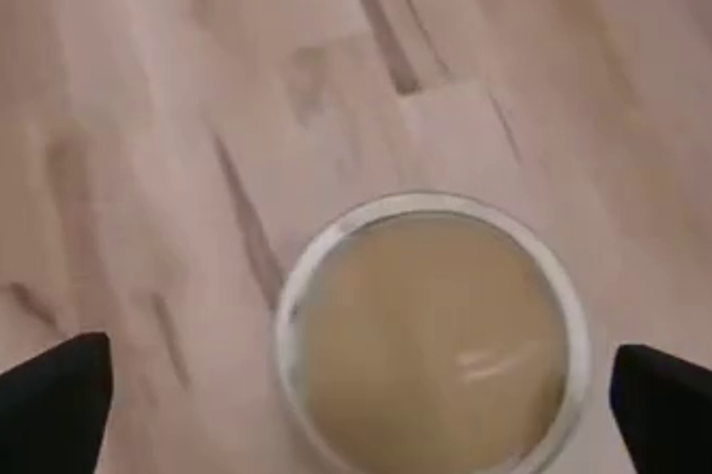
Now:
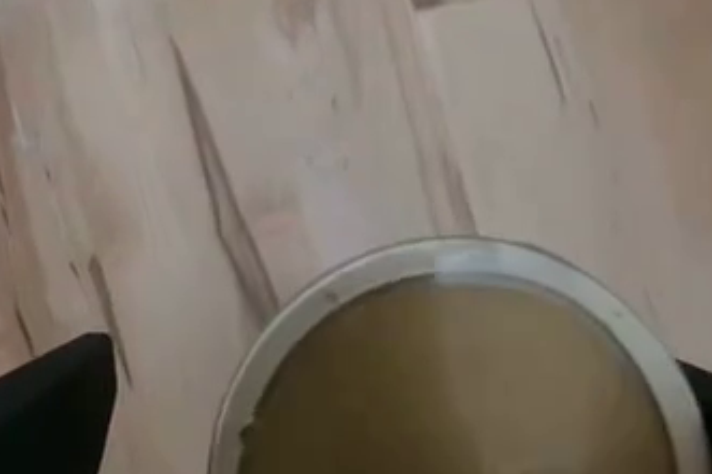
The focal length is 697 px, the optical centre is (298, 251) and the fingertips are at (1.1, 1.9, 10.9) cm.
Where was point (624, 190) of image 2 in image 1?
[573, 221]
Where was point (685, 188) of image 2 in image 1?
[621, 217]
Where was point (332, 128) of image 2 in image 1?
[340, 184]
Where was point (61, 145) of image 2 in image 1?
[129, 210]
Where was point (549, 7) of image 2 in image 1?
[501, 88]
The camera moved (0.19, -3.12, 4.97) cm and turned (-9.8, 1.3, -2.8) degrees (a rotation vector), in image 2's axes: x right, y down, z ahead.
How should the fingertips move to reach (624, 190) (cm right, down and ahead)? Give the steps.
Match in image 1: (573, 221)
Lens distortion: small
Corrected for the turn = (573, 221) rotated by (9.8, -1.3, 2.8) degrees = (564, 114)
Parallax in y = 114 - 190 = -76 px
Pixels from centre = 114 - 251 = -137 px
Depth = (focal length × move down - pixels from centre × move ahead) / parallax = (697 × (-3.12) - (-137) × 4.97) / (-76) = (-2174.64 - (-680.89)) / (-76) = -1493.75 / (-76) = 19.7 cm
Right of the camera = (x - centre x) × depth / focal length = (624 - 298) × 19.7 / 697 = 9.2 cm
Down from the camera = (y - centre y) × depth / focal length = (190 - 251) × 19.7 / 697 = -1.7 cm
Offset = (right, down, depth) - fingertips = (9.2, -1.7, 19.7) - (1.1, 1.9, 10.9) = (8.1, -3.6, 8.8) cm
Between the fingers? no
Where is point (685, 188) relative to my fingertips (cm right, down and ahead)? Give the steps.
Match in image 1: (621, 217)
Lens distortion: small
Corrected for the turn = (621, 217) rotated by (9.8, -1.3, 2.8) degrees = (613, 112)
Parallax in y = 112 - 188 = -76 px
Pixels from centre = 112 - 251 = -139 px
Depth = (focal length × move down - pixels from centre × move ahead) / parallax = (697 × (-3.12) - (-139) × 4.97) / (-76) = (-2174.64 - (-690.83)) / (-76) = -1483.81 / (-76) = 19.5 cm
Right of the camera = (x - centre x) × depth / focal length = (685 - 298) × 19.5 / 697 = 10.8 cm
Down from the camera = (y - centre y) × depth / focal length = (188 - 251) × 19.5 / 697 = -1.8 cm
Offset = (right, down, depth) - fingertips = (10.8, -1.8, 19.5) - (1.1, 1.9, 10.9) = (9.7, -3.7, 8.6) cm
Between the fingers? no
